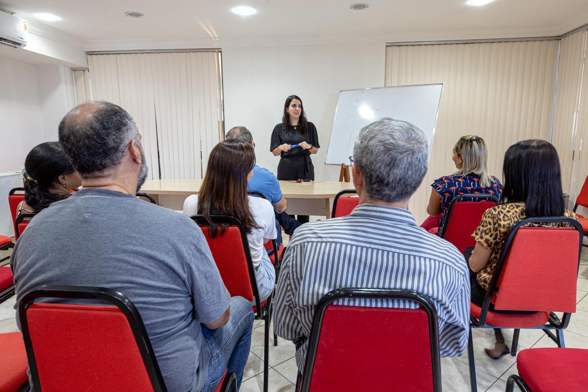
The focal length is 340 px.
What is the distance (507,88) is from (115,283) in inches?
196

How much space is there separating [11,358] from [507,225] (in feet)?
6.21

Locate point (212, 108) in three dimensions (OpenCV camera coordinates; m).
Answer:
(-1.18, -1.27, 4.93)

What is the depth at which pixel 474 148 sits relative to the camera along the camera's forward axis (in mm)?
2195

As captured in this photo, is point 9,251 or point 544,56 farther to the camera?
point 544,56

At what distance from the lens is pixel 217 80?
15.9ft

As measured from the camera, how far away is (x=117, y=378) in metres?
0.79

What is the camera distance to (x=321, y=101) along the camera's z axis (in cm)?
472

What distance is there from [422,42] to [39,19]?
455 cm

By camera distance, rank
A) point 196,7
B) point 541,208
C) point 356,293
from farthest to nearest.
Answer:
point 196,7
point 541,208
point 356,293

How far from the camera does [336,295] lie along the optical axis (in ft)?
2.44

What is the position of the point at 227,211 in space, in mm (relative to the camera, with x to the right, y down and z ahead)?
(-294, 69, 1525)

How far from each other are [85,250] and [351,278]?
2.02ft

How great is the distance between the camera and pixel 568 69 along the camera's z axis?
400 cm

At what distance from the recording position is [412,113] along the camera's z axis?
158 inches

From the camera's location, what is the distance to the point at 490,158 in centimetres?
455

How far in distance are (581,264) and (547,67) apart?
8.13 feet

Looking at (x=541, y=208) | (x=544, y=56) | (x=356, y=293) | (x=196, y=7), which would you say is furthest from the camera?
(x=544, y=56)

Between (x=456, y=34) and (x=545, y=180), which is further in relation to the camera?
(x=456, y=34)

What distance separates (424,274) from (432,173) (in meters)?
4.21

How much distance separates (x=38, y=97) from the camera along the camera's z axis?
4859mm

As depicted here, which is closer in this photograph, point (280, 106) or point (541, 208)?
point (541, 208)

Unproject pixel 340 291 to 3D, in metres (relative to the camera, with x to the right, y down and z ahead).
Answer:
(0.10, 0.21, 0.75)
